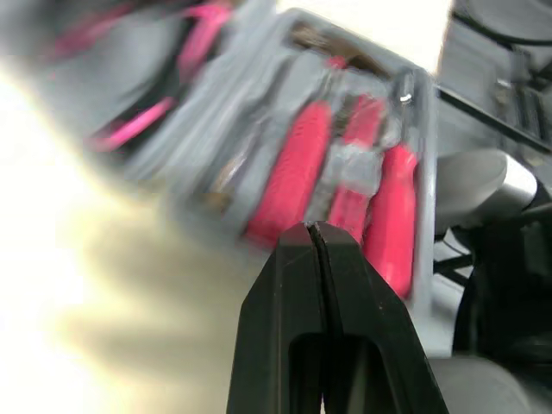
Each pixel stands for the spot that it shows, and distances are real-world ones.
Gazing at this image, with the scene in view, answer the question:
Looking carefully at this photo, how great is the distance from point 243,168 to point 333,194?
44mm

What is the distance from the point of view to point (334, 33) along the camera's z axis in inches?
9.47

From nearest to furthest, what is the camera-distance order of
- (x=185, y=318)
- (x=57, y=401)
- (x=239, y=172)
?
1. (x=57, y=401)
2. (x=185, y=318)
3. (x=239, y=172)

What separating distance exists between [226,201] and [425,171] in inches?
4.54

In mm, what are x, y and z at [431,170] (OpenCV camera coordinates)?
(88, -20, 195)

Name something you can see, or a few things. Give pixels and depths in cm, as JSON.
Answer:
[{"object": "case", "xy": [345, 128], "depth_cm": 18.9}]

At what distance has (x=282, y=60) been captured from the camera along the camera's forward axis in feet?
0.686

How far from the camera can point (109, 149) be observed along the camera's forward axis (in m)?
0.142

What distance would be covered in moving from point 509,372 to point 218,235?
0.219 m

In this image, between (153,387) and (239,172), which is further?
(239,172)

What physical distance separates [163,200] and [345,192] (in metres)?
0.083

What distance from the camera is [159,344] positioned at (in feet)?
0.388

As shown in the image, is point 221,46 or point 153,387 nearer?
point 153,387

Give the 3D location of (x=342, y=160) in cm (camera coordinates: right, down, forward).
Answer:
(3.3, -2.3, 17.4)

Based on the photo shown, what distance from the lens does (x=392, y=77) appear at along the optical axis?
0.775 feet

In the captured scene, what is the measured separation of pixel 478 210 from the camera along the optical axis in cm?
33.2

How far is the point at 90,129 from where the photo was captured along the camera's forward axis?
0.144 meters

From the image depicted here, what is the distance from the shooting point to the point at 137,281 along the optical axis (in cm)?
12.7
